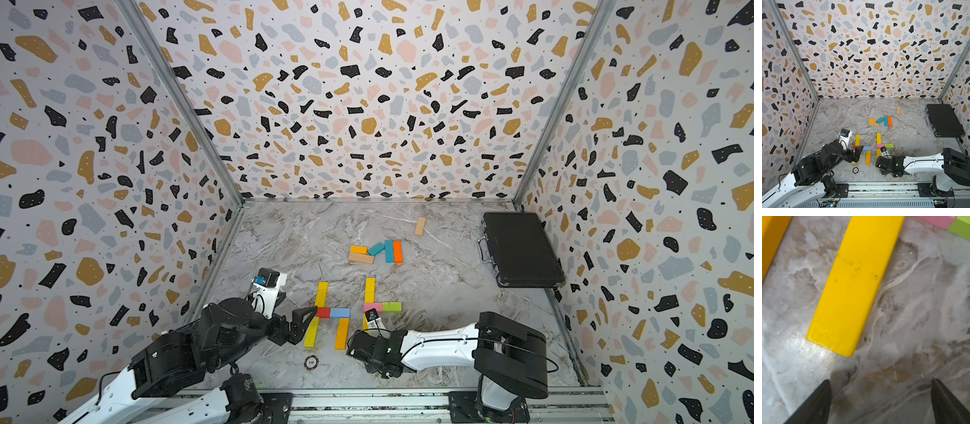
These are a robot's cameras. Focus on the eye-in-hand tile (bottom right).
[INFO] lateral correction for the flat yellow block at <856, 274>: Left
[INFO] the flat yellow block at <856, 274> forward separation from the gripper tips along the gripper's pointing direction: 0.8 inches
